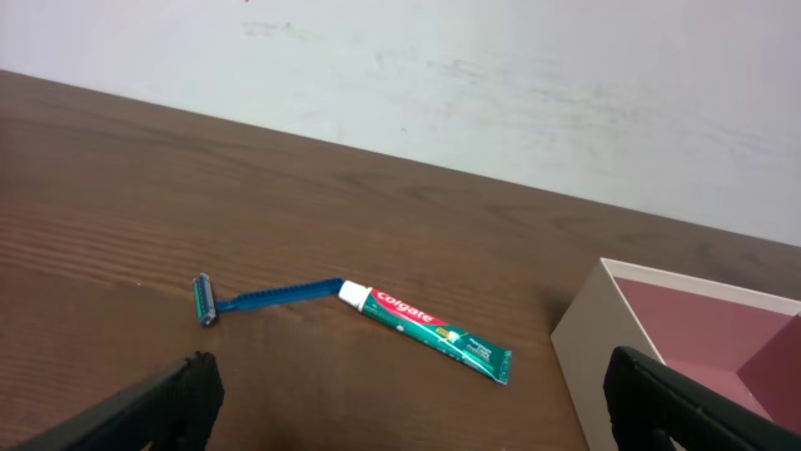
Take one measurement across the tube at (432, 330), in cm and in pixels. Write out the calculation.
Physical size ~ 14.5 cm
Edges: (343, 286), (509, 369)
Size in the image = sqrt((509 - 343)**2 + (369 - 286)**2) = 186 px
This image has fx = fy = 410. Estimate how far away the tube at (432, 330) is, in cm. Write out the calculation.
Depth = focal length * physical size / size in the image = 410 * 14.5 / 186 = 32.0 cm
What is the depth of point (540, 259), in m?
0.47
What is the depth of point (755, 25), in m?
0.52
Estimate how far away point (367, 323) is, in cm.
32.8
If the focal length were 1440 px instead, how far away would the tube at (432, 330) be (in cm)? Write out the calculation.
Depth = focal length * physical size / size in the image = 1440 * 14.5 / 186 = 112.3 cm
